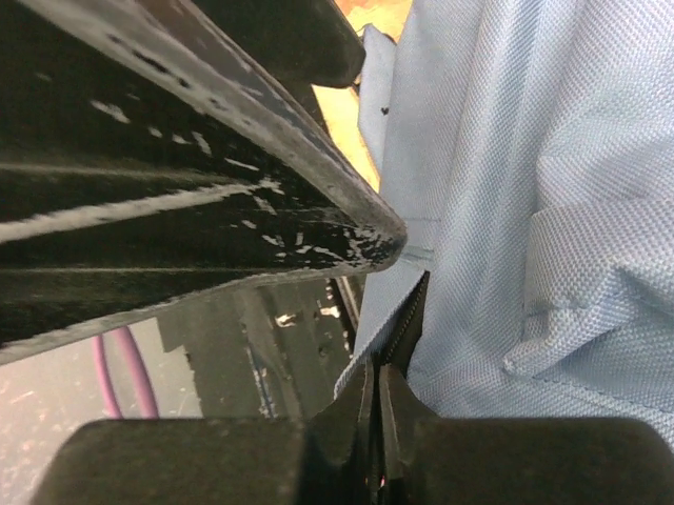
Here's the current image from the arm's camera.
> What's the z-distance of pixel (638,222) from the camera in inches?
roughly 3.1 inches
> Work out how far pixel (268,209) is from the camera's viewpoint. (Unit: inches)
roughly 2.8 inches
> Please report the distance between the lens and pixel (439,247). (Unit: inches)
roughly 5.3 inches
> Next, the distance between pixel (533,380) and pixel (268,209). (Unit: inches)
roughly 3.2 inches
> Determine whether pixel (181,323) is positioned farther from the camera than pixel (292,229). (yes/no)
yes
